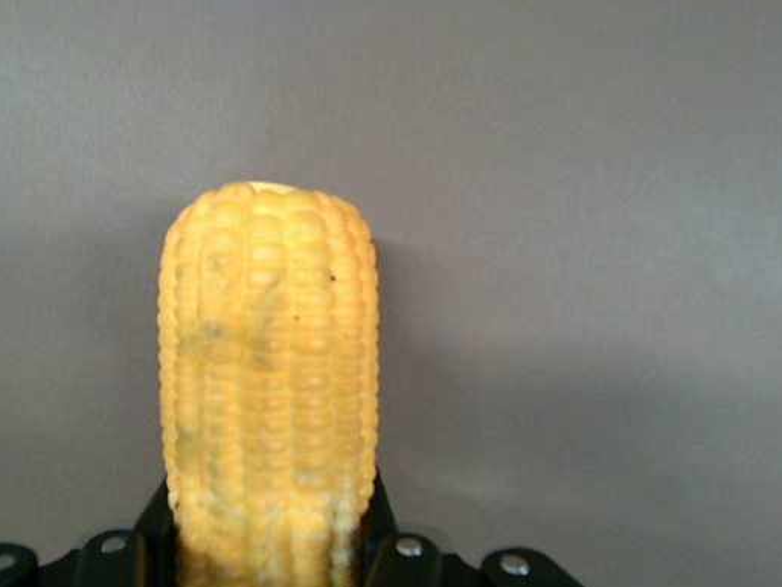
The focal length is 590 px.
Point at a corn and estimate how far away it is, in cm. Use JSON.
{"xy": [269, 281], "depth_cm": 11.8}
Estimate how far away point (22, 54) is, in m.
0.17
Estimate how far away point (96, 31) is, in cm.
16.4
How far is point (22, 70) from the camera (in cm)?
16.5
